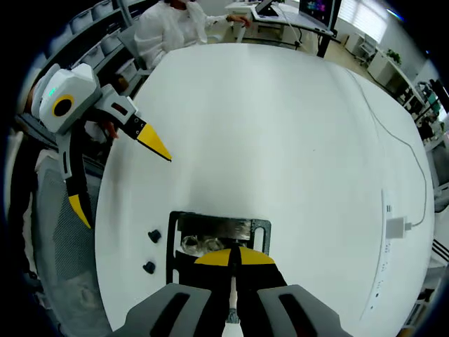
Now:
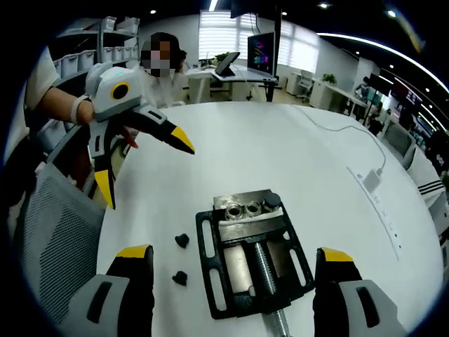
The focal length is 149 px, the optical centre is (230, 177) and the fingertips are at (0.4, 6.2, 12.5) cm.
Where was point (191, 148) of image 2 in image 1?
[167, 156]
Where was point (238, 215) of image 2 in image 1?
[194, 247]
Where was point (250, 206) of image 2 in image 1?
[211, 243]
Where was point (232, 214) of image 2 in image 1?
[189, 245]
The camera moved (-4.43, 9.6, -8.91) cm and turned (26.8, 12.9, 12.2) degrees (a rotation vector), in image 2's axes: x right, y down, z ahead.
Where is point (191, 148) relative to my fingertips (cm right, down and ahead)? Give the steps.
Same point in image 1: (167, 156)
Lens distortion: small
Corrected for the turn = (167, 156) rotated by (-26.8, -12.9, -12.2) degrees = (120, 251)
Parallax in y = 251 − 148 = 103 px
Pixels from centre = 251 − 177 = 74 px
Depth = (focal length × move down − pixels from centre × move ahead) / parallax = (149 × 9.6 − 74 × (-8.91)) / 103 = (1430.4 − (-659.34)) / 103 = 2089.74 / 103 = 20.3 cm
Right of the camera ≈ -5.5 cm
Down from the camera ≈ -4.2 cm
From the fingertips = (right, down, depth) − fingertips = (-5.5, -4.2, 20.3) − (0.4, 6.2, 12.5) = (-5.9, -10.4, 7.8) cm
Between the fingers? no
